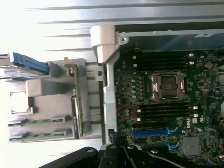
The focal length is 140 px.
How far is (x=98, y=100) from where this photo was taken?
0.375m

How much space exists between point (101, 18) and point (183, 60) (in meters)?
0.252

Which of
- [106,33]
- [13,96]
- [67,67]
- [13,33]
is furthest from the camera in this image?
[13,33]

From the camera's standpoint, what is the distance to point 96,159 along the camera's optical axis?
97 millimetres

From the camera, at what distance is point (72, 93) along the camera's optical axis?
1.204ft

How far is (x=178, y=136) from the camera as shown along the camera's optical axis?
14.19 inches

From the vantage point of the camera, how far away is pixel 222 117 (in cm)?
36.4

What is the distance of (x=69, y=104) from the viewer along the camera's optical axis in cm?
36.5

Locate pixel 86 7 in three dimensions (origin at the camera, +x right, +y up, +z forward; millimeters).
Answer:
(-69, 218, 384)

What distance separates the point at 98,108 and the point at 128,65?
14.1 cm

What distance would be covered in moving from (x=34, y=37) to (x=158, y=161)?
420mm

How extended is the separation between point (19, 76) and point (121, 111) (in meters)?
0.259

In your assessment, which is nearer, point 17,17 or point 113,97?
point 113,97

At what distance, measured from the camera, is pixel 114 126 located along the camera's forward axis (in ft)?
0.682

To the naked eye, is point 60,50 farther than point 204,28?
Yes

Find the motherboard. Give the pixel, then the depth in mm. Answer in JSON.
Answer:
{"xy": [181, 122], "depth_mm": 361}

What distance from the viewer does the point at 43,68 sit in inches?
12.34

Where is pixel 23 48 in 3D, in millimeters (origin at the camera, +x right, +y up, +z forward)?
(-242, 103, 377)
